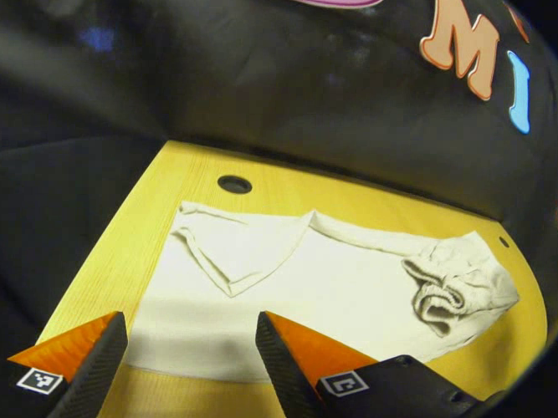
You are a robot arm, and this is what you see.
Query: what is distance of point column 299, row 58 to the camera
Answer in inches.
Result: 14.1
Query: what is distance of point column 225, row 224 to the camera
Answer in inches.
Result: 12.3
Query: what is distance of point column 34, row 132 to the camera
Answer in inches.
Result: 10.7
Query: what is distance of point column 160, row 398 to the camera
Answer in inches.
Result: 5.2
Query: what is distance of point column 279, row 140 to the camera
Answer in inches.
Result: 18.5
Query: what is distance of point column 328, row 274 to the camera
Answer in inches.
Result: 11.6
